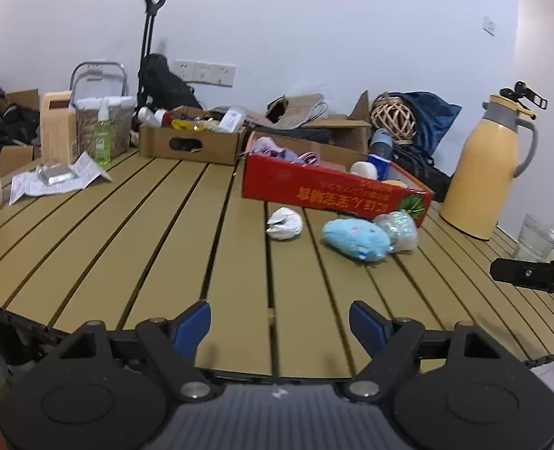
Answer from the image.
How far off is the point at (240,66) from whoever took this picture?

About 40.9 in.

How far off is the point at (93,271) from whoever took this picture?

About 9.2 in.

How far off is the point at (434,342) from whoever took this picture?

About 3.3 in.

How far off is the point at (189,378) from whoever took this picture?

About 2.4 in.

How far off is the point at (261,426) from whoever took this picture?

About 1.8 in.

How far off is the point at (332,20) from whoever took this picture?

About 37.8 in.

If you stretched a string from the point at (261,426) straight to the point at (189,378), how long would it be?

About 1.0 in.

The point at (240,66) is how far from the point at (189,48)?

About 9.1 in.

